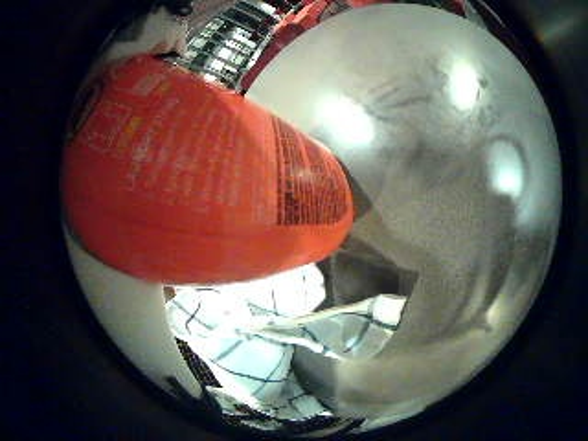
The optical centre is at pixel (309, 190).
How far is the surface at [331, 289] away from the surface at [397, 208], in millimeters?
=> Roughly 82mm.
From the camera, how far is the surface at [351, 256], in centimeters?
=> Roughly 9cm.
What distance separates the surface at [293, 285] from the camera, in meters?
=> Roughly 0.11m.
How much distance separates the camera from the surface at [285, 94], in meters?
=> Roughly 0.20m.
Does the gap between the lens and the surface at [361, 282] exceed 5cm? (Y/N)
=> Y.
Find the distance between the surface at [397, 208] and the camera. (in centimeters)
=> Roughly 8cm.
